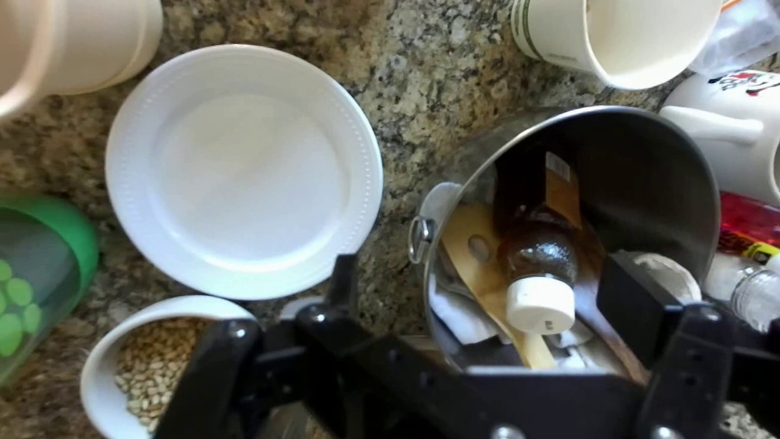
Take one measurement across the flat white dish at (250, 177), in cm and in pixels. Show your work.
Physical span ≈ 18.8 cm
Opposite edges: (148, 260), (336, 82)
Span in the image = √((336 - 148)² + (260 - 82)²) = 259 px
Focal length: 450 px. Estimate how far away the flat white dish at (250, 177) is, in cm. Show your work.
Distance = focal length × physical span / span in the image = 450 × 18.8 / 259 = 32.7 cm
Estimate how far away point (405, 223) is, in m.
0.374
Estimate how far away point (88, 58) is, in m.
0.186
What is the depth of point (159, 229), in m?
0.326
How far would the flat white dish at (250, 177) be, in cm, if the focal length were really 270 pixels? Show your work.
Distance = focal length × physical span / span in the image = 270 × 18.8 / 259 = 19.6 cm
